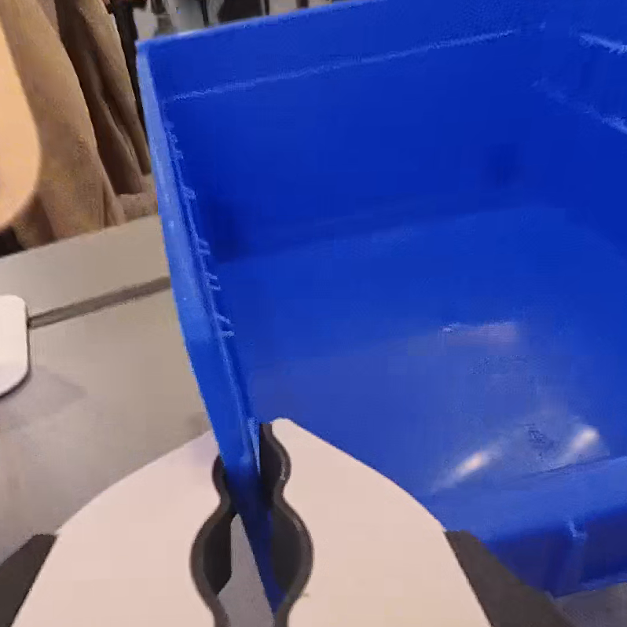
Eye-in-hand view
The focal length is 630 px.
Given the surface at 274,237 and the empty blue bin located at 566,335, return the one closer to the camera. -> The empty blue bin located at 566,335
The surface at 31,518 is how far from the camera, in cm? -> About 30.9 centimeters
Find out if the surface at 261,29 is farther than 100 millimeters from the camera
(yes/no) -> Yes
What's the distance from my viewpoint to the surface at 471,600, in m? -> About 0.078 meters
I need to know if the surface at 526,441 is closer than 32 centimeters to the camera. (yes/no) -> Yes
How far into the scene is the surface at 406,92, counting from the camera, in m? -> About 0.369 meters
